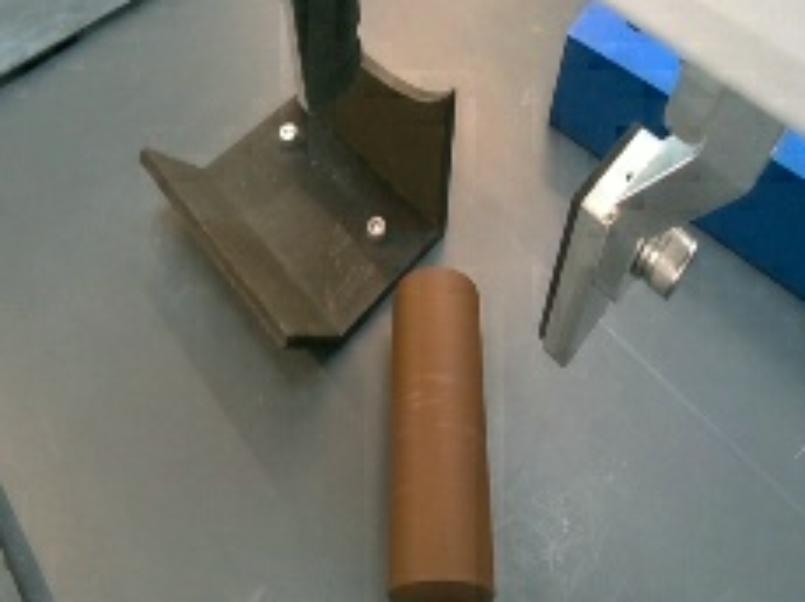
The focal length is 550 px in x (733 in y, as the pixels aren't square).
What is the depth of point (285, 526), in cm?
23.2
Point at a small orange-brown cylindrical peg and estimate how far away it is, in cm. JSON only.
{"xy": [439, 523], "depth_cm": 19.4}
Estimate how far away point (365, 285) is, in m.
0.277
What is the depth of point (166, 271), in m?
0.289
